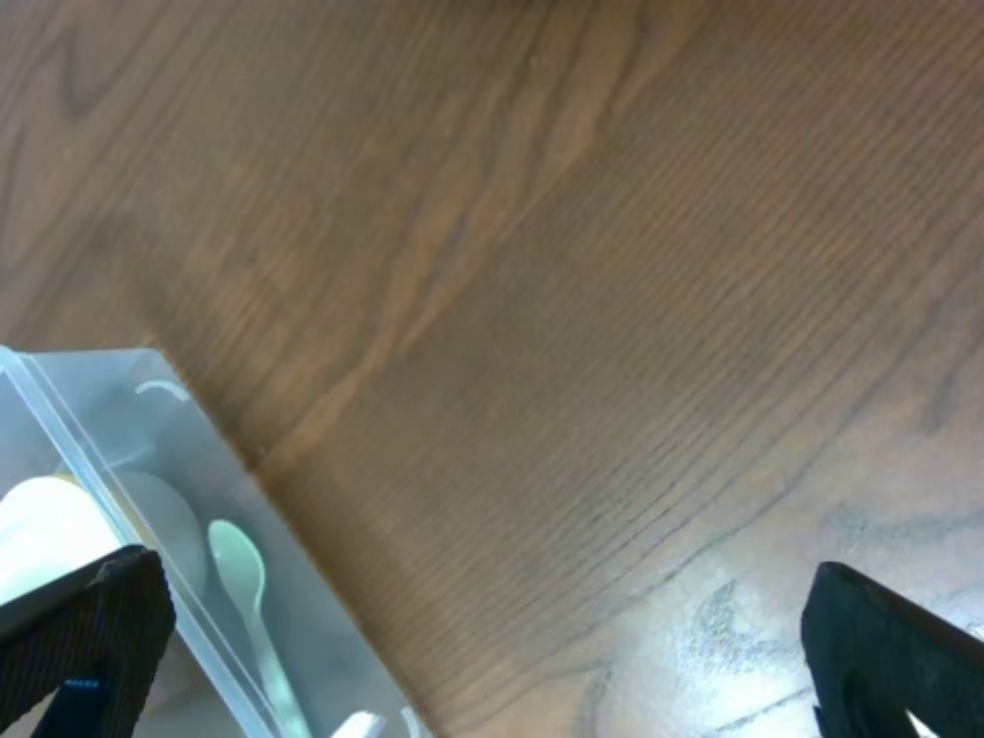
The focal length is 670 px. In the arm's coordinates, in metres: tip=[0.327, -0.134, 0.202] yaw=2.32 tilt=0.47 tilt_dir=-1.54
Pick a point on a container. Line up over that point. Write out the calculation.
Container: at (62, 433)
Where the gripper would land: (656, 391)
Offset right in the image ~ -0.249 m
Offset up in the image ~ -0.021 m
Image right, in the arm's axes = (cos(yaw), sin(yaw)) = (cos(2.32), sin(2.32)) = (-0.681, 0.732)
Image up, in the arm's axes = (-sin(yaw), cos(yaw)) = (-0.732, -0.681)
Move = offset right * image right + offset up * image up = -0.249 * (-0.681, 0.732) + (-0.021) * (-0.732, -0.681) = (0.185, -0.168) m
Target = tip + move = (0.327, -0.134) + (0.185, -0.168) = (0.512, -0.302) m
Distance to move = sqrt(0.185**2 + (-0.168)**2) = 0.250 m
Lined up before the move (within 0.02 m)? 0.250 >= 0.02, so no
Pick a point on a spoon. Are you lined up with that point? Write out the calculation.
Spoon: at (240, 564)
Where the gripper would land: (656, 391)
Offset right in the image ~ -0.233 m
Offset up in the image ~ -0.118 m
Image right, in the arm's axes = (cos(yaw), sin(yaw)) = (cos(2.32), sin(2.32)) = (-0.681, 0.732)
Image up, in the arm's axes = (-sin(yaw), cos(yaw)) = (-0.732, -0.681)
Move = offset right * image right + offset up * image up = -0.233 * (-0.681, 0.732) + (-0.118) * (-0.732, -0.681) = (0.245, -0.090) m
Target = tip + move = (0.327, -0.134) + (0.245, -0.090) = (0.572, -0.224) m
Distance to move = sqrt(0.245**2 + (-0.090)**2) = 0.261 m
Lined up (within 0.02 m)? 0.261 >= 0.02, so no
